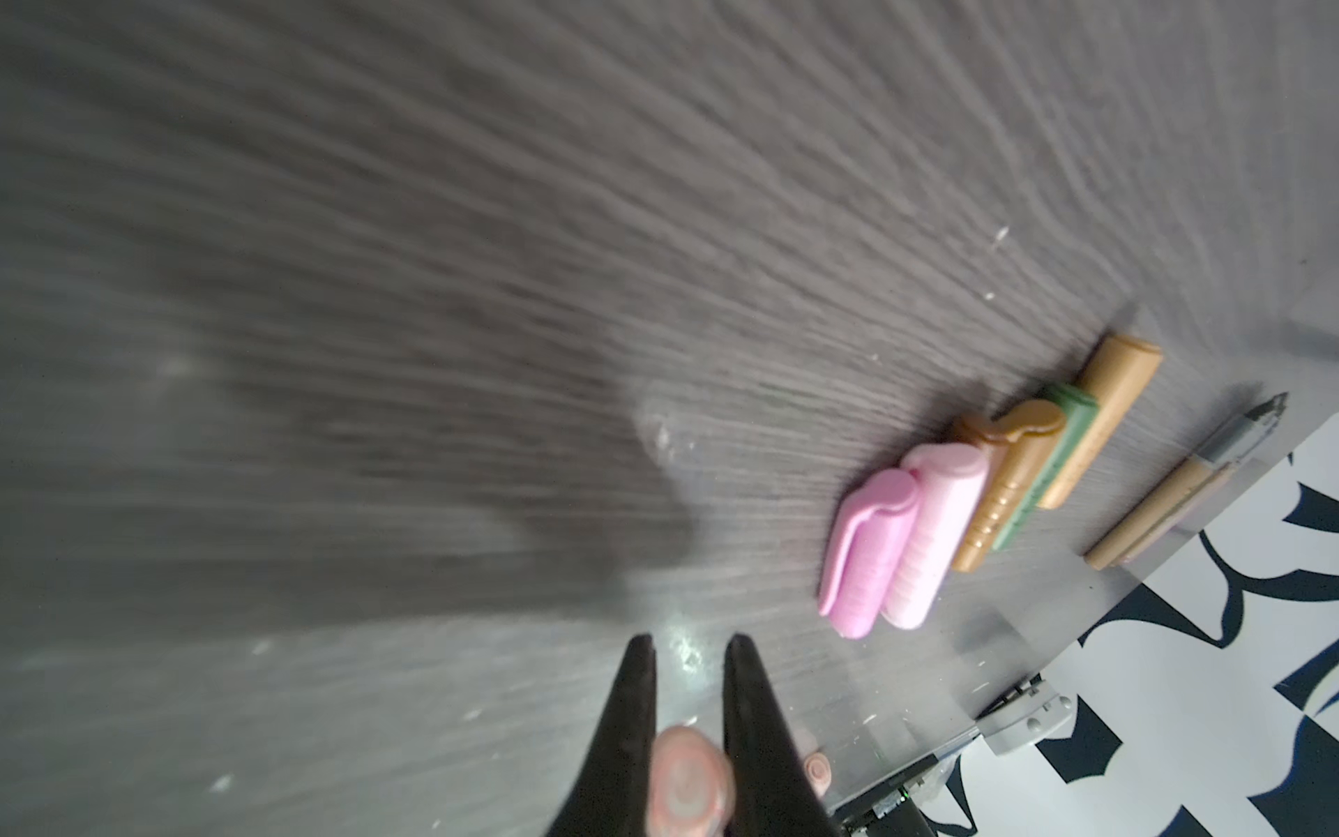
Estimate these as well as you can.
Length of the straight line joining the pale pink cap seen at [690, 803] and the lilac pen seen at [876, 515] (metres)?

approximately 0.07 m

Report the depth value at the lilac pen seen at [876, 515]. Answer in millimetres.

approximately 106 mm

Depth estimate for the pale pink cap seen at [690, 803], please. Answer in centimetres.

approximately 6 cm

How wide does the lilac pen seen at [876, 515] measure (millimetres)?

approximately 17 mm

